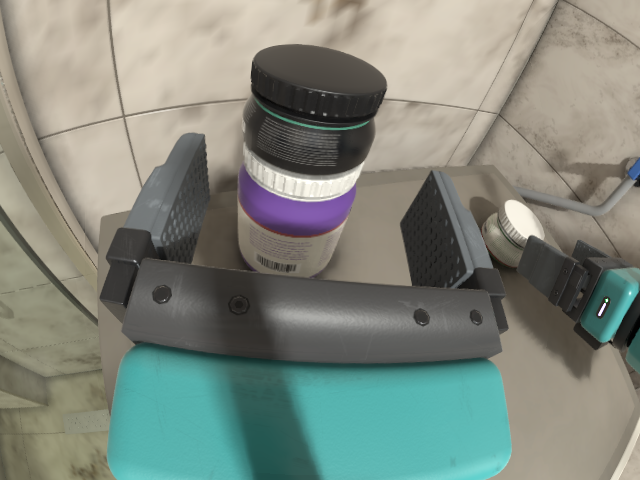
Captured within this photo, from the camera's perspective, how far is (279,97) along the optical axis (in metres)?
0.128

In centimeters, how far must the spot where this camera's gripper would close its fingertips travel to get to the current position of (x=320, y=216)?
5.5

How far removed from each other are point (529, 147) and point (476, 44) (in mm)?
243

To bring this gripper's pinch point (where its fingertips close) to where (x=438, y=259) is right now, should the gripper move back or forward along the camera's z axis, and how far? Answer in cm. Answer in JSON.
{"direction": "back", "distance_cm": 1.9}

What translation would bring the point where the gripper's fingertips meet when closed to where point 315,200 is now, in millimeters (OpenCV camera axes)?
(-1, 2, 44)

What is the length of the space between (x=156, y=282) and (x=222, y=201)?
24.3cm

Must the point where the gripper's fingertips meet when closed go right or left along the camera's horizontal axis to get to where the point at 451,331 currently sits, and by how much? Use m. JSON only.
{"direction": "right", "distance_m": 0.035}

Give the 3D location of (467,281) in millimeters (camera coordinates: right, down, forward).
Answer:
(51, 14, 94)

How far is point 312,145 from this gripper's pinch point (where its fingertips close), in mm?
24

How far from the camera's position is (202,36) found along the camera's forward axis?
0.807 ft

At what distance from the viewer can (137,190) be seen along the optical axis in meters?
0.367

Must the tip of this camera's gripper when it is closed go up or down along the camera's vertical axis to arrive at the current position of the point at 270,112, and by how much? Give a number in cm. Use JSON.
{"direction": "up", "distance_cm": 3.8}

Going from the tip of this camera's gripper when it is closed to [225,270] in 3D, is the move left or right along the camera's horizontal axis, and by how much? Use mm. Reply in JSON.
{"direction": "left", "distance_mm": 20}

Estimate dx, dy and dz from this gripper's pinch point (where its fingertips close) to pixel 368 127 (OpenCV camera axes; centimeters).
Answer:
(2.8, -3.6, 2.5)

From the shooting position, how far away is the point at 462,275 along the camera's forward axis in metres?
0.093

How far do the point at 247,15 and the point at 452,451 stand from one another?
358 mm

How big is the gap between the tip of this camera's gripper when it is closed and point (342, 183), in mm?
45

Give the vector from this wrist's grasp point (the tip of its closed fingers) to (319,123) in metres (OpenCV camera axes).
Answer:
(0.002, -0.029, 0.005)

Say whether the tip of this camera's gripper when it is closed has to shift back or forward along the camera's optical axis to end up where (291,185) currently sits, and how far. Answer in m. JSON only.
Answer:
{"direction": "forward", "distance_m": 0.034}

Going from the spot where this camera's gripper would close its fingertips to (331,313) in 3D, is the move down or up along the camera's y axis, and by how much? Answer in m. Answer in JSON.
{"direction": "down", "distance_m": 0.042}
